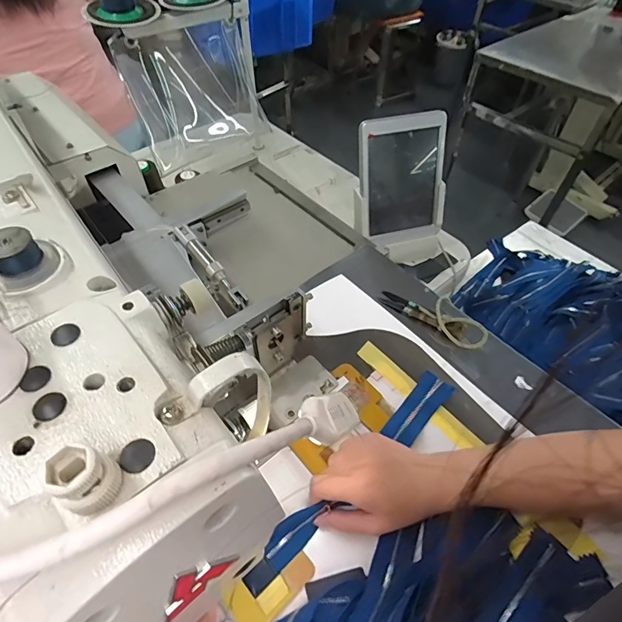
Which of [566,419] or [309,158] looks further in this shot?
[309,158]

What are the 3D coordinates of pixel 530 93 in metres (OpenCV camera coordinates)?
(1.146, -1.135, 2.104)

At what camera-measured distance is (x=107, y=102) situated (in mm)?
1161

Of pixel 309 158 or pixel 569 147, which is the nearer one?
pixel 309 158

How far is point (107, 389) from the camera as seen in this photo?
17.0 centimetres

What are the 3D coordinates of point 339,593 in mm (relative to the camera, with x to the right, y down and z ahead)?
(24, 234, 333)

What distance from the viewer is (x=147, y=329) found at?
0.203 metres

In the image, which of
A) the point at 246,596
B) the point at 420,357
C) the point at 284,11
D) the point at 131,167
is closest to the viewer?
the point at 246,596

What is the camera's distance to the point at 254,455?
0.158 m

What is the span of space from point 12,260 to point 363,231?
22.25 inches

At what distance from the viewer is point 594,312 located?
0.748 metres

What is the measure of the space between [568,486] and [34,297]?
0.433m

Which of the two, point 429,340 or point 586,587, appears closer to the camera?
point 586,587

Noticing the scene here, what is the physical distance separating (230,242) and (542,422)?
0.456 m

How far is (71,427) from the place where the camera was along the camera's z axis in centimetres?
15.9

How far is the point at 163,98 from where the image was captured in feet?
2.576

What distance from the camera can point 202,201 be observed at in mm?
678

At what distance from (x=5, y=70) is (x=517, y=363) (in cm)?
126.3

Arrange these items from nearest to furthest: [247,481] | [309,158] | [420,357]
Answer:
1. [247,481]
2. [420,357]
3. [309,158]

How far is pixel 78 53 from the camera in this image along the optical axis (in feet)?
3.524

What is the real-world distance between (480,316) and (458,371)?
0.395 m

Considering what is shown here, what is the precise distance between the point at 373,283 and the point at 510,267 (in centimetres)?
53.5

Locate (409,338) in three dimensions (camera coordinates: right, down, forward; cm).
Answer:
(12.3, 3.4, 50.1)
